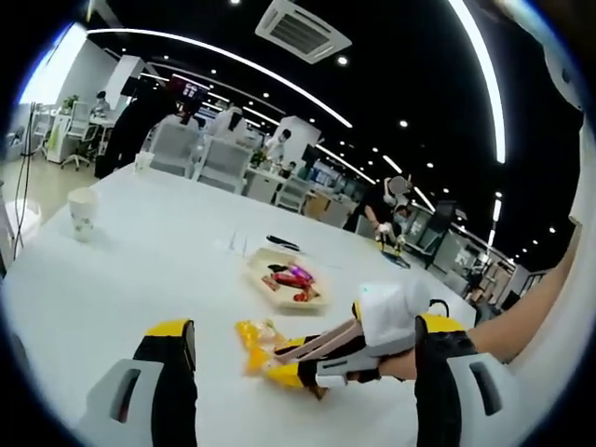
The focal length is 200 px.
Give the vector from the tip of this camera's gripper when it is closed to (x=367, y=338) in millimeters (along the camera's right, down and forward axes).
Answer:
(66, 55, 37)

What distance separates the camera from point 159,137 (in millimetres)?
1240

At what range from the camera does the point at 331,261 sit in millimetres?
737

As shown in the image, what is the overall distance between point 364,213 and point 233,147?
1292 mm

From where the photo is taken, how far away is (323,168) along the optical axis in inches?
201.96

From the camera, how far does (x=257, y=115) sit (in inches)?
204.66

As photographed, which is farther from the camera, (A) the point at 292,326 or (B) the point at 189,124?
(B) the point at 189,124

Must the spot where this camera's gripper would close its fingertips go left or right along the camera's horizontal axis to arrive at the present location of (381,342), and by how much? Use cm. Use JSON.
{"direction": "right", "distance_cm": 7.7}

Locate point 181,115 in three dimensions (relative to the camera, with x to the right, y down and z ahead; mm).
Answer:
(-1181, -1107, 1432)

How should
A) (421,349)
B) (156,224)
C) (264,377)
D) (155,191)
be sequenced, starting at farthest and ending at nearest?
(155,191) > (156,224) > (264,377) > (421,349)

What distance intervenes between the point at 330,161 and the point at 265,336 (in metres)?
5.36

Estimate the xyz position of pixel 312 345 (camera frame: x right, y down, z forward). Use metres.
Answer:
(0.013, 0.145, 0.216)

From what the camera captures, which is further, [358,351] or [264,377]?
[264,377]

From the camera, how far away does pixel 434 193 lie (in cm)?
474.8

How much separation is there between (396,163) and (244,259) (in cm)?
539.6

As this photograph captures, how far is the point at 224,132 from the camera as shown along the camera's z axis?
178.9 centimetres

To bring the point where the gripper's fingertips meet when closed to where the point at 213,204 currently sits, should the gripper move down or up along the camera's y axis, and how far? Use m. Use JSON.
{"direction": "up", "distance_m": 0.143}

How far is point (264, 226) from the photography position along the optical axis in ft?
2.46

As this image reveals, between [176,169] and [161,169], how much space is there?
149 millimetres

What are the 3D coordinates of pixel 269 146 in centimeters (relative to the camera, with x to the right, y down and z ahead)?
(-67.5, -170.7, 386.1)

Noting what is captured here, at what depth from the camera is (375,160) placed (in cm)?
500.1

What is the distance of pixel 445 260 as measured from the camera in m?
4.71

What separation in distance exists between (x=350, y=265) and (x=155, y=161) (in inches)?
68.43

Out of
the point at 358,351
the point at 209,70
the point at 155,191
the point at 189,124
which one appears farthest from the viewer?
the point at 209,70

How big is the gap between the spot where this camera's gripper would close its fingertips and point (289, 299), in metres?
0.29

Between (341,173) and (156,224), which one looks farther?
(341,173)

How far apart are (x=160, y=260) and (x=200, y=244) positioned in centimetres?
12.9
